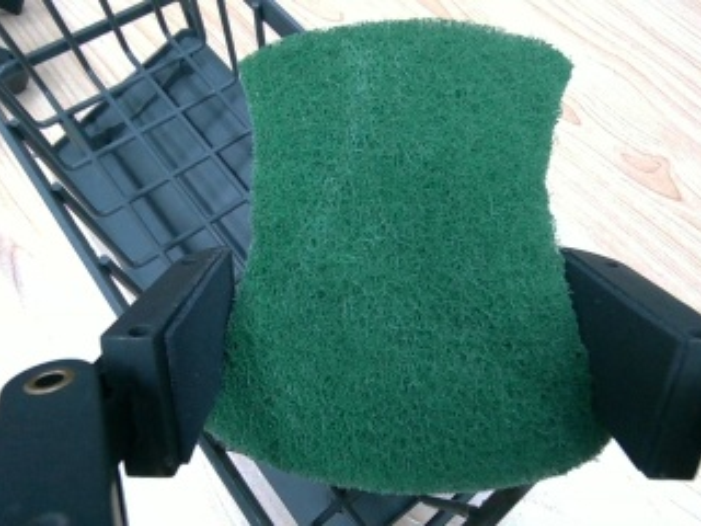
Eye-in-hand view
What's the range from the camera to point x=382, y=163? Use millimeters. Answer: It's 84 millimeters away.
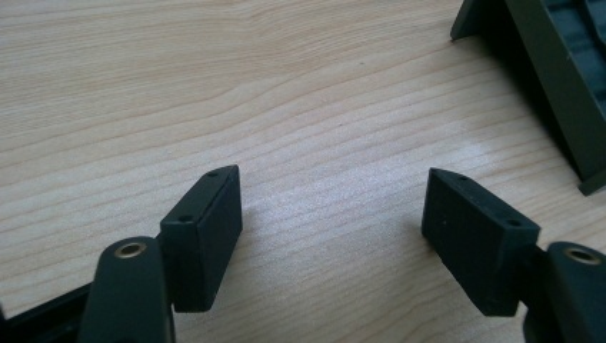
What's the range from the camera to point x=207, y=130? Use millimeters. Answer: It's 126 millimeters away.
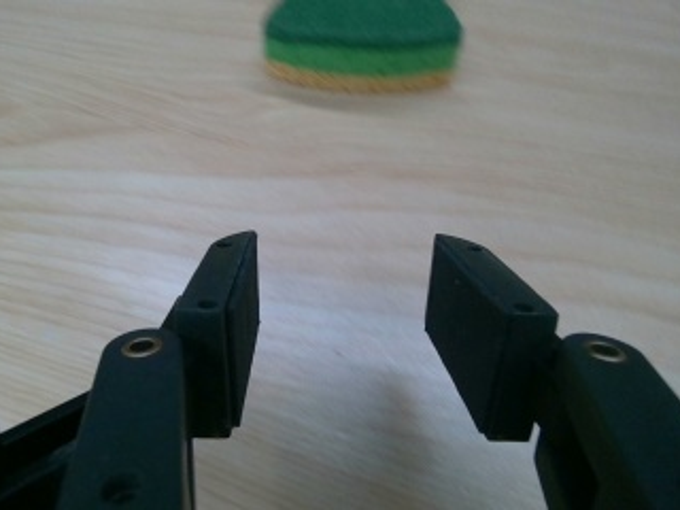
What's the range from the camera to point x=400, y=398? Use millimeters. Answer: It's 126 millimeters away.
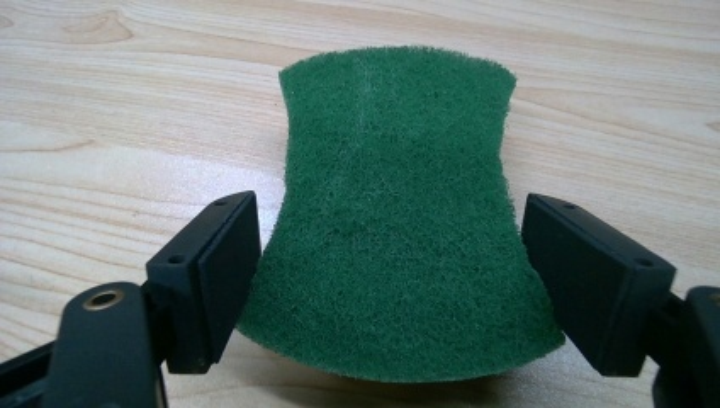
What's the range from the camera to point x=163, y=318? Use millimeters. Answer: It's 64 millimeters away.
